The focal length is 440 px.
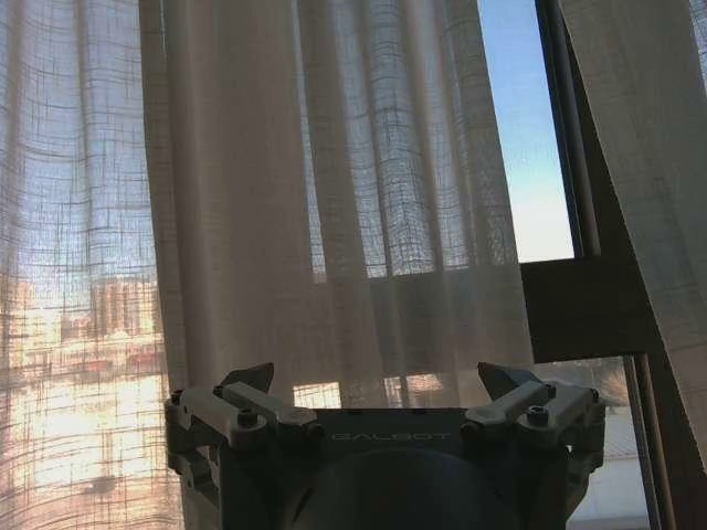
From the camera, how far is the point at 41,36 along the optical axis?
736 millimetres

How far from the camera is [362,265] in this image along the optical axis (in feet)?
2.035

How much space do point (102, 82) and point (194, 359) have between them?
1.660 ft

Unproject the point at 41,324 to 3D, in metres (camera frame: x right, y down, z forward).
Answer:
(-0.471, 0.082, 0.650)

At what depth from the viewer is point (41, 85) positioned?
72.6 centimetres

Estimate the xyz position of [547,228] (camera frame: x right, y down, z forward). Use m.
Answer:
(0.321, -0.070, 0.722)

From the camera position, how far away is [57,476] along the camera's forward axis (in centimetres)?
62.7

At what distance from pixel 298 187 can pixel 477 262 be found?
28.1 centimetres

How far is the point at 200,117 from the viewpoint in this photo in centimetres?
65.9

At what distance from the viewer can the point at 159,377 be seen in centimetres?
65.0

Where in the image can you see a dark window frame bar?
(586, 309)

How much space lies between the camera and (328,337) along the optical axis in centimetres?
61.8

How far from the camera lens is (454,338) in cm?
57.9

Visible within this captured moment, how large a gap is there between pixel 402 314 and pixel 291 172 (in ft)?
0.879

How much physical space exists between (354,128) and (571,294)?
1.346 feet
